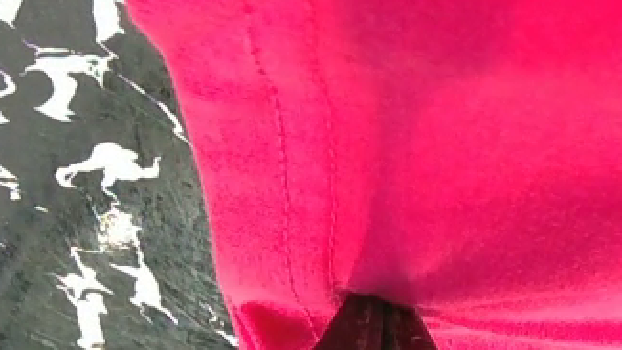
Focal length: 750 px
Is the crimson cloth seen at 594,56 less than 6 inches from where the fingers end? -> yep
